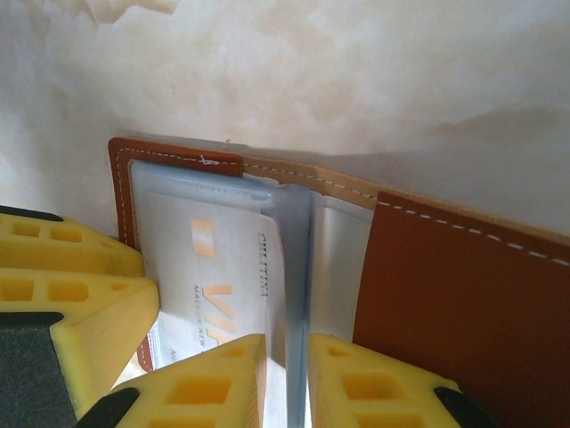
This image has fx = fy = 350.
Q1. depth from camera for point [89, 283]
A. 1.1 centimetres
B. 10.1 centimetres
C. 2.4 centimetres
D. 4.9 centimetres
A1. B. 10.1 centimetres

Q2. Point [322, 41] further away than point [187, 243]?
A. Yes
B. No
A2. B. No

Q3. Determine whether point [12, 239] is positioned at a distance of less than 20 centimetres from the camera.
A. Yes
B. No
A3. A. Yes

Q4. From where this photo was taken, how far away is point [418, 234]?
A. 4.5 centimetres
B. 7.1 centimetres
C. 18.2 centimetres
D. 11.4 centimetres
A4. B. 7.1 centimetres

Q5. If I'm looking through this camera, how far away is point [337, 47]?
A. 11.7 centimetres
B. 8.0 centimetres
A5. B. 8.0 centimetres

Q6. How far does point [533, 38] lie from the point of view of this shot?
A. 13.7 centimetres
B. 6.3 centimetres
C. 2.9 centimetres
A6. B. 6.3 centimetres

